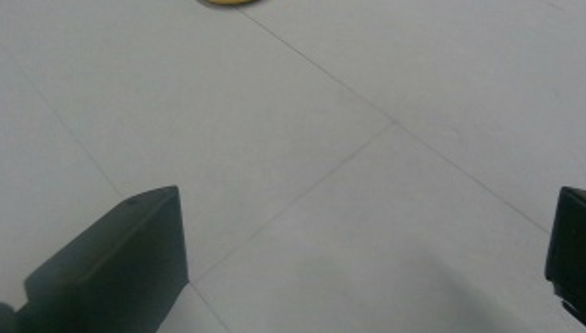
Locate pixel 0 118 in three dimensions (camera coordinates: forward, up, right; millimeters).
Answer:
(173, 19, -114)

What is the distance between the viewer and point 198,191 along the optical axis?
0.146 m

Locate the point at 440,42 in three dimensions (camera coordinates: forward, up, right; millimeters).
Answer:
(179, 55, 65)

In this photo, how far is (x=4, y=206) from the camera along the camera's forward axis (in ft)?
0.490

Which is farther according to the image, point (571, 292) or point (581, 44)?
point (581, 44)

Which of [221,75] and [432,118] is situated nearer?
[432,118]

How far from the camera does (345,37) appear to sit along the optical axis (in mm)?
185

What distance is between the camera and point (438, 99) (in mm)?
160

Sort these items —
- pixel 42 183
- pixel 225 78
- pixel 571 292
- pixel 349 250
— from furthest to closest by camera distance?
pixel 225 78 > pixel 42 183 > pixel 349 250 > pixel 571 292

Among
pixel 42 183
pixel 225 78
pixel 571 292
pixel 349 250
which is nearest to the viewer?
pixel 571 292

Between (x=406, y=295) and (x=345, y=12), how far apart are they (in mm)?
135

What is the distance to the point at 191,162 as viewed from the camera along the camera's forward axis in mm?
153

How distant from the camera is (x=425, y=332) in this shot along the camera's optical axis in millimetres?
113

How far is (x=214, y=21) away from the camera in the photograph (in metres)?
0.198

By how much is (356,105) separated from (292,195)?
0.153ft

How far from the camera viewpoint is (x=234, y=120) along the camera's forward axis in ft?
0.533

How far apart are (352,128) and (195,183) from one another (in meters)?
0.061

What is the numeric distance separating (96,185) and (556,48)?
0.194 meters

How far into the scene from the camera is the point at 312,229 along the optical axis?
0.134 meters

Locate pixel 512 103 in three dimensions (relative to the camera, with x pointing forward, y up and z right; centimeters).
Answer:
(15.7, 2.5, 8.7)

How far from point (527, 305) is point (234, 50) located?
5.88 inches

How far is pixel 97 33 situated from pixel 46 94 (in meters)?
0.039
